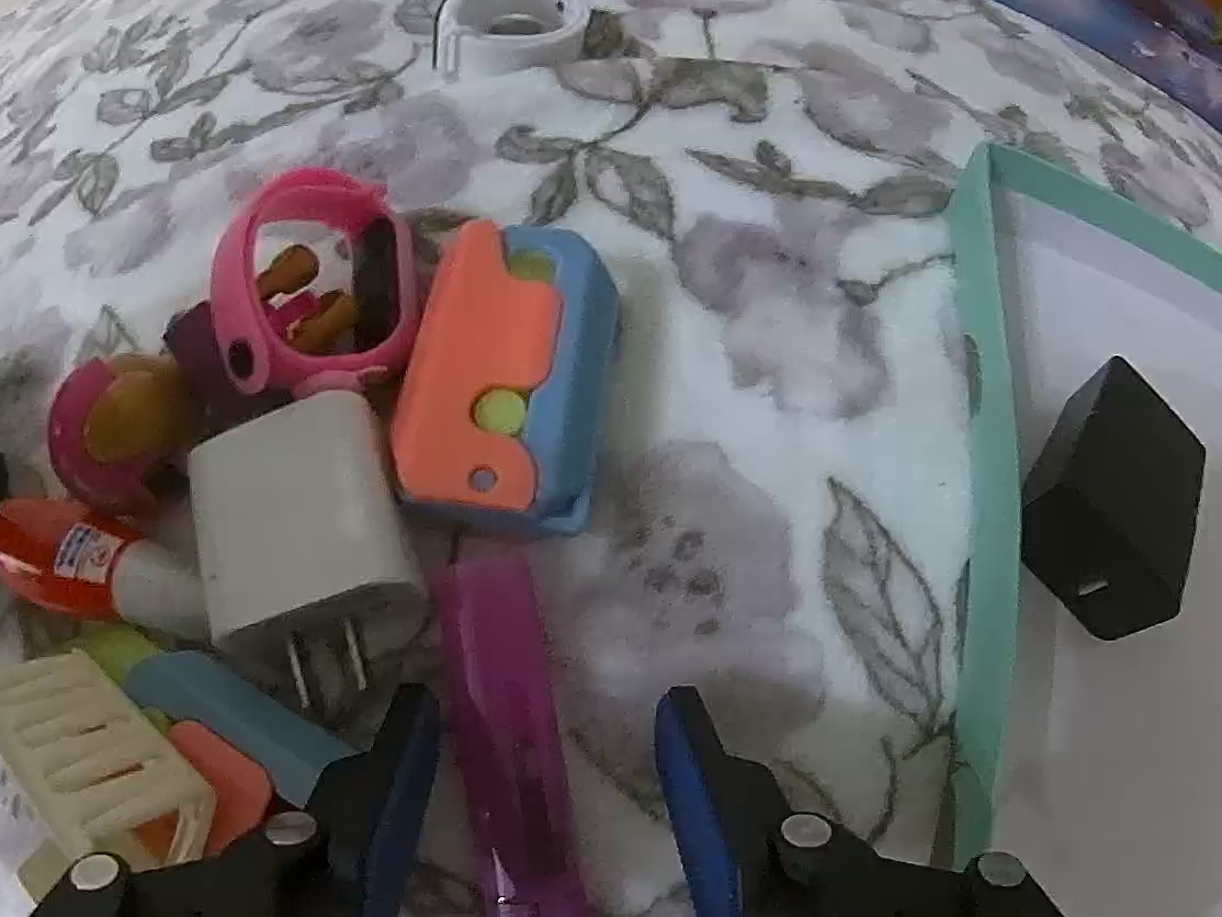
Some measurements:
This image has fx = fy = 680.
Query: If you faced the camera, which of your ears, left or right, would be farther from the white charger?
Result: left
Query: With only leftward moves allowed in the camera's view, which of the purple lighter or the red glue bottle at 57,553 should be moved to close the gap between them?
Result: the purple lighter
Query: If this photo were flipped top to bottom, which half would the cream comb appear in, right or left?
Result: left
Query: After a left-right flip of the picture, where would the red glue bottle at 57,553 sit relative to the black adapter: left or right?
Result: right
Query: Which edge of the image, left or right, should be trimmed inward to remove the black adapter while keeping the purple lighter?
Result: right
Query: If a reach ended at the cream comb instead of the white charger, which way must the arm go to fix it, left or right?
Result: right
